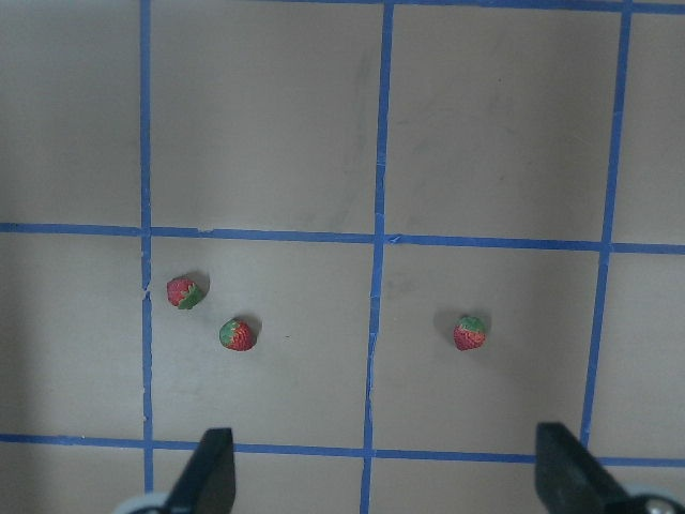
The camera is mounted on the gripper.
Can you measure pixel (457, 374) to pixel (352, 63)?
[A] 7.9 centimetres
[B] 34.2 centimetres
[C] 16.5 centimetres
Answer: [B] 34.2 centimetres
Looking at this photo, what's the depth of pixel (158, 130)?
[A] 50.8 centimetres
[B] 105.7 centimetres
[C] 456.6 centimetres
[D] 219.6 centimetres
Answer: [A] 50.8 centimetres
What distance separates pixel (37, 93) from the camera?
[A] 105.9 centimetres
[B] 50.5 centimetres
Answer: [B] 50.5 centimetres
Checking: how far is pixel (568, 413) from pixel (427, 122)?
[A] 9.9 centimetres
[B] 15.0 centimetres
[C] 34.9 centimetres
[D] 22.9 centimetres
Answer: [C] 34.9 centimetres
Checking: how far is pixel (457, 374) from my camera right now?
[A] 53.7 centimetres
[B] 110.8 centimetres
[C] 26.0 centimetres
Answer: [A] 53.7 centimetres
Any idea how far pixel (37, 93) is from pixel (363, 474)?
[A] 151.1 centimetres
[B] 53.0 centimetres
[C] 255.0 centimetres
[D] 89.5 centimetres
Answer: [B] 53.0 centimetres
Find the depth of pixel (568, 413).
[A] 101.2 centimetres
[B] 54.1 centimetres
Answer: [B] 54.1 centimetres
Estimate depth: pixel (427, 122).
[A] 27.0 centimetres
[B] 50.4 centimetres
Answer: [B] 50.4 centimetres
